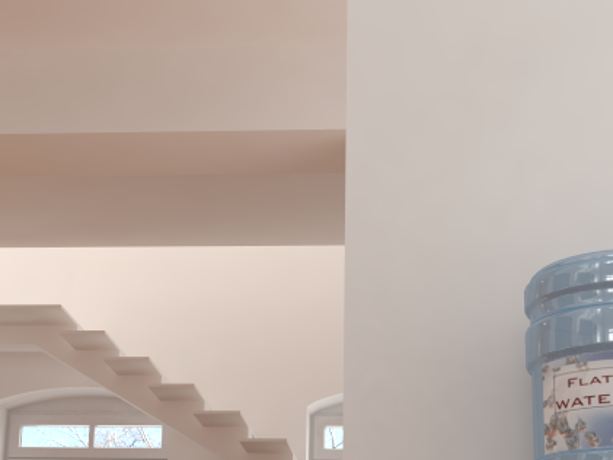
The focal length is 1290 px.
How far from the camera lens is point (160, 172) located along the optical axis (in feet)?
19.9

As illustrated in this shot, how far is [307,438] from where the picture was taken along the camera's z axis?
9260 millimetres

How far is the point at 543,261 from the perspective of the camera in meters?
2.75

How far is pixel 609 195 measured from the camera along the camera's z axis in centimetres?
279

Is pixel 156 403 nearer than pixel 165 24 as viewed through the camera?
No

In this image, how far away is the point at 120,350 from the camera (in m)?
8.74

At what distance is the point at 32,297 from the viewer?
959 cm

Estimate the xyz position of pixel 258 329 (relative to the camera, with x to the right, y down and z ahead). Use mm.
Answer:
(-351, 728, 9387)

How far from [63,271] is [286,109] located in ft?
14.7

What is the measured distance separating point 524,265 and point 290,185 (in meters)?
4.59

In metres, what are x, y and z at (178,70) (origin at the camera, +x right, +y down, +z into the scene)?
(-0.56, -0.69, 5.70)

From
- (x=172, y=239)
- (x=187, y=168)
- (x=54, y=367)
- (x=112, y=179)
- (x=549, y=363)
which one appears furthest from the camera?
(x=54, y=367)

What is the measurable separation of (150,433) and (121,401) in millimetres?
1755

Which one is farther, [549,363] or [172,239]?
[172,239]

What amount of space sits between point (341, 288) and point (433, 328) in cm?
673

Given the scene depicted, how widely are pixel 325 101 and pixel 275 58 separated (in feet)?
0.98

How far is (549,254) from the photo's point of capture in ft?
9.04

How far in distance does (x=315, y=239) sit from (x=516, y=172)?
5.36m

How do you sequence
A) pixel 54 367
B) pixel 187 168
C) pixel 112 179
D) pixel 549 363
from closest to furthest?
pixel 549 363
pixel 187 168
pixel 112 179
pixel 54 367

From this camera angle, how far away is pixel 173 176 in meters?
7.20

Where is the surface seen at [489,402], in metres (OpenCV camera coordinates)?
(0.38, 0.36, 2.66)

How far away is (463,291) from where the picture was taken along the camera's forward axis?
274cm

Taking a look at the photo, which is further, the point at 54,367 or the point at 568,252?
the point at 54,367
